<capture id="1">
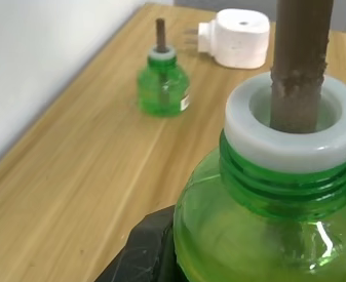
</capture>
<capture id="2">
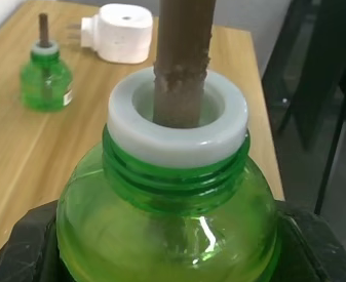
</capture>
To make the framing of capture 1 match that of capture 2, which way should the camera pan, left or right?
right

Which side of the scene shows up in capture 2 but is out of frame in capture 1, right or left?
right

